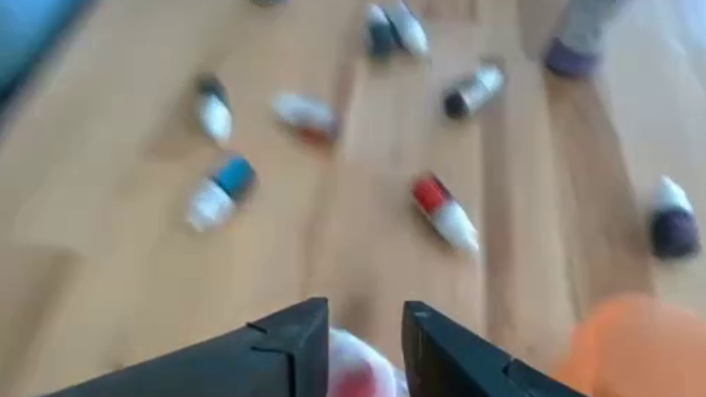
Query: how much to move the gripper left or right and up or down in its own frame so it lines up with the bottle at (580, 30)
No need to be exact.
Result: 15 cm to the right, 8 cm up.
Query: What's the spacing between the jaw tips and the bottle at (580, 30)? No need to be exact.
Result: Roughly 29 cm.
